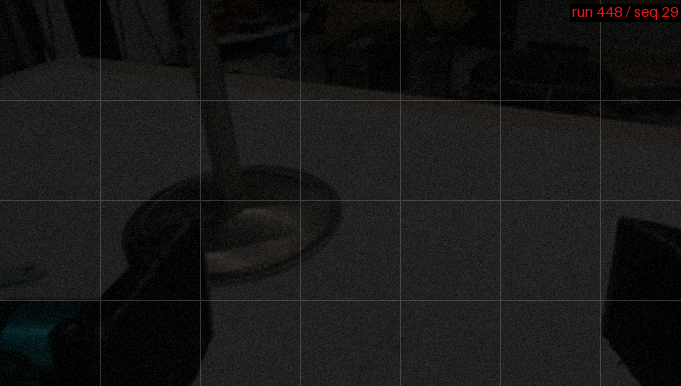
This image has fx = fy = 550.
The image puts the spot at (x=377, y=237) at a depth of 13.9 inches.
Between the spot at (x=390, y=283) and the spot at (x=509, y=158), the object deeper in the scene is the spot at (x=509, y=158).
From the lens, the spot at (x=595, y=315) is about 11.0 inches away.
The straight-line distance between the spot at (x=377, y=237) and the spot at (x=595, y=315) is 5.4 inches.
